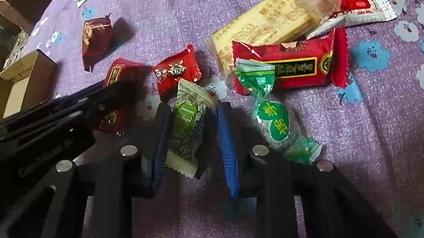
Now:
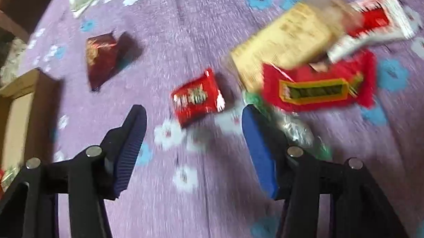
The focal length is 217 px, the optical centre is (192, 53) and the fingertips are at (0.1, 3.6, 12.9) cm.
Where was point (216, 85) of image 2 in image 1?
[195, 60]
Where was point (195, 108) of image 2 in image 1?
[174, 79]
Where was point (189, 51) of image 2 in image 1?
[175, 32]
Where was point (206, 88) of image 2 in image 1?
[186, 62]
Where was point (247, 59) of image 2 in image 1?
[226, 41]
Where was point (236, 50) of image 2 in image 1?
[217, 33]
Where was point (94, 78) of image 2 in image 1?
[88, 59]
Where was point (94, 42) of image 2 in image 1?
[90, 23]
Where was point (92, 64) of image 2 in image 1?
[87, 44]
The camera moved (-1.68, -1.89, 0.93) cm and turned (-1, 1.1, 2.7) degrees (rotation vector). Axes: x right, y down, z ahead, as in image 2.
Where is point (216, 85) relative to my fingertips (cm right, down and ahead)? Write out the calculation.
Same point in image 1: (195, 60)
Lens distortion: small
Corrected for the turn = (195, 60) rotated by (1, -1.1, -2.7) degrees = (191, 56)
Shift in y = 56 - 85 = -29 px
Pixels from centre = 56 - 53 = 3 px
Depth = (focal length · move down - pixels from centre · move ahead) / shift = (217 · (-1.89) - 3 · 0.93) / (-29) = (-410.13 - 2.79) / (-29) = -412.92 / (-29) = 14.2 cm
Right of the camera = (x - centre x) · depth / focal length = (216 - 192) · 14.2 / 217 = 1.6 cm
Down from the camera = (y - centre y) · depth / focal length = (85 - 53) · 14.2 / 217 = 2.1 cm
From the fingertips = (right, down, depth) - fingertips = (1.6, 2.1, 14.2) - (0.1, 3.6, 12.9) = (1.5, -1.5, 1.3) cm
Would closing now pinch that exact spot? no
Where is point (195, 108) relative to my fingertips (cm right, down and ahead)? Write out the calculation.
Same point in image 1: (174, 79)
Lens distortion: small
Corrected for the turn = (174, 79) rotated by (1, -1.1, -2.7) degrees = (171, 76)
Shift in y = 76 - 108 = -32 px
Pixels from centre = 76 - 53 = 23 px
Depth = (focal length · move down - pixels from centre · move ahead) / shift = (217 · (-1.89) - 23 · 0.93) / (-32) = (-410.13 - 21.39) / (-32) = -431.52 / (-32) = 13.5 cm
Right of the camera = (x - centre x) · depth / focal length = (195 - 192) · 13.5 / 217 = 0.2 cm
Down from the camera = (y - centre y) · depth / focal length = (108 - 53) · 13.5 / 217 = 3.4 cm
From the fingertips = (right, down, depth) - fingertips = (0.2, 3.4, 13.5) - (0.1, 3.6, 12.9) = (0.1, -0.2, 0.6) cm
Would closing now pinch that exact spot? maybe
